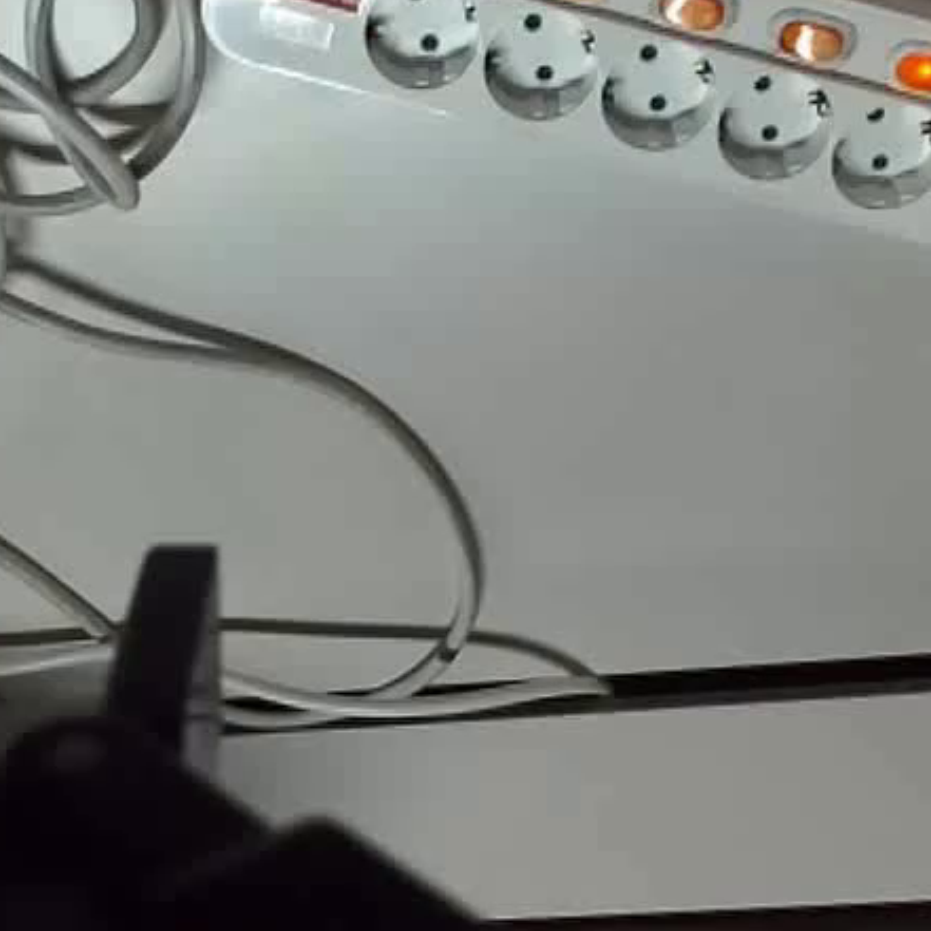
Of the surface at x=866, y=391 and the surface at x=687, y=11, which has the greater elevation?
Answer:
the surface at x=687, y=11
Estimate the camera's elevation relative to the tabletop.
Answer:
546 mm
